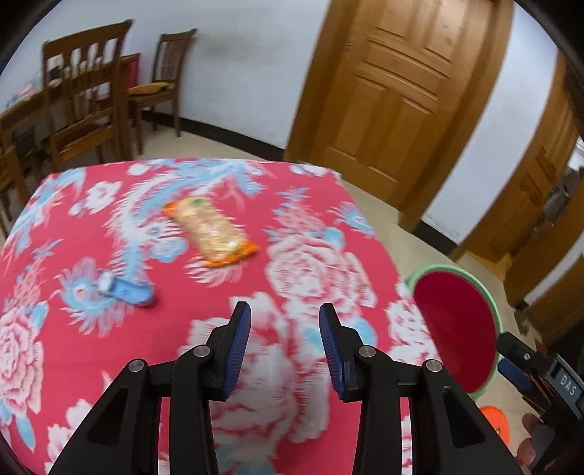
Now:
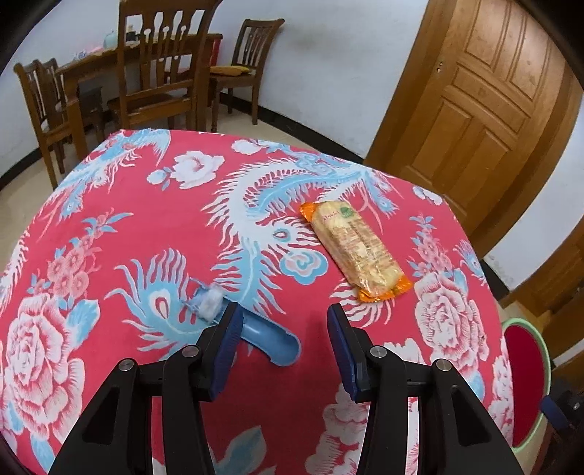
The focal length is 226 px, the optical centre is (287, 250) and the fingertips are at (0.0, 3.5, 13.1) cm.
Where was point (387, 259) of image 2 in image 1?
[230, 231]
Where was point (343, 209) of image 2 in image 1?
[195, 201]
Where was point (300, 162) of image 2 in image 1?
[180, 171]
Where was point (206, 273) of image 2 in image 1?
[105, 267]
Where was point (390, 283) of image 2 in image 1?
[232, 249]
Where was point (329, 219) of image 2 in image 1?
[182, 211]
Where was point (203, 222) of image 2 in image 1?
[104, 234]
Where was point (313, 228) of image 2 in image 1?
[178, 221]
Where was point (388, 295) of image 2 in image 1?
[232, 259]
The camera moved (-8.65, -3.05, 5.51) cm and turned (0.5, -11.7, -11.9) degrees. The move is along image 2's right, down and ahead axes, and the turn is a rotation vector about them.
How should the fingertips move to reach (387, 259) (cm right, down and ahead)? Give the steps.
Same point in image 1: (230, 231)
Lens distortion: too large to triangulate
Depth ~ 16.7 cm
Right of the camera ~ 8.0 cm
Down from the camera ~ 0.8 cm
From the fingertips = (right, down, depth) - fingertips = (8.0, 0.8, 16.7) - (0.0, 3.5, 13.1) = (8.0, -2.7, 3.6) cm
Would closing now pinch that exact spot? no
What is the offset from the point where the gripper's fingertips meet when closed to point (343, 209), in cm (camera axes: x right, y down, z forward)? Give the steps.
Same point in image 1: (195, 201)
Lens distortion: too large to triangulate
Depth ~ 18.6 cm
Right of the camera ~ 4.8 cm
Down from the camera ~ -3.4 cm
From the fingertips = (right, down, depth) - fingertips = (4.8, -3.4, 18.6) - (0.0, 3.5, 13.1) = (4.8, -6.9, 5.5) cm
Would closing now pinch that exact spot? no
